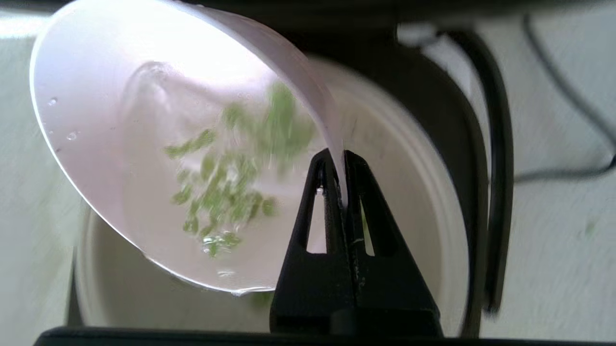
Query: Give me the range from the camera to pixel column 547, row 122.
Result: 301 millimeters
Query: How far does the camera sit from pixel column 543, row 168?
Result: 301 millimeters
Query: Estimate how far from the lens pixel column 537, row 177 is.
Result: 303 millimeters
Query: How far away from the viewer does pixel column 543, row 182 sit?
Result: 301 millimeters
